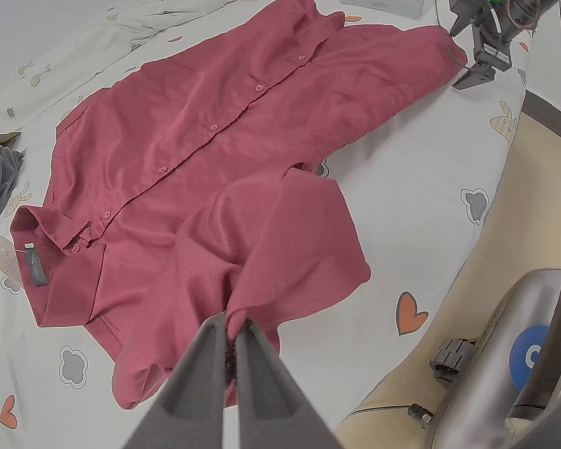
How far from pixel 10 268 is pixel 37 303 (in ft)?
0.172

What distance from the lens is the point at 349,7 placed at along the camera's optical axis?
1.530 feet

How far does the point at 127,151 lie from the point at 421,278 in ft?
1.261

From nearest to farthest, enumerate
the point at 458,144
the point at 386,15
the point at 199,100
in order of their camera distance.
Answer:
the point at 458,144, the point at 199,100, the point at 386,15

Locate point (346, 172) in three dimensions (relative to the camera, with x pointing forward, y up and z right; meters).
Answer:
(0.270, 0.054, 0.071)

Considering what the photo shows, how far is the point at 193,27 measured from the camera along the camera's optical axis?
51.8 centimetres

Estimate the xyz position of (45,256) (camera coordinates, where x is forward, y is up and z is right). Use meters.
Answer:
(0.219, -0.048, -0.266)

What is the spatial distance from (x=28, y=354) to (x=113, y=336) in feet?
0.462

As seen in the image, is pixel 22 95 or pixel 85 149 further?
pixel 22 95

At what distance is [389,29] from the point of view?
377mm

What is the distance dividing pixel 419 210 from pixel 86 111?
47.3 centimetres

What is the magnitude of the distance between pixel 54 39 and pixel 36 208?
1005 mm

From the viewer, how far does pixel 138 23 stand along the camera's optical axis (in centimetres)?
49.5

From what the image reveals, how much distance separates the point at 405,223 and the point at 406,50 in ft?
0.908

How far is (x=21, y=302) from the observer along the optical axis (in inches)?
8.80

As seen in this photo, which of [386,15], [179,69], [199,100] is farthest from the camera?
[386,15]

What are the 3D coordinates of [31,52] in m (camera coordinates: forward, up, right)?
(0.560, 0.670, -0.970)

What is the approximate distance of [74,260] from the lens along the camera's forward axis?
0.230m

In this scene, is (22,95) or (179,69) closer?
(179,69)

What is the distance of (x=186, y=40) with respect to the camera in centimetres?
48.4

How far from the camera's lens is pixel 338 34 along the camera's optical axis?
38.0 cm

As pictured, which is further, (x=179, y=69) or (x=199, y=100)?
(x=179, y=69)

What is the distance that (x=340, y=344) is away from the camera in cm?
20.3
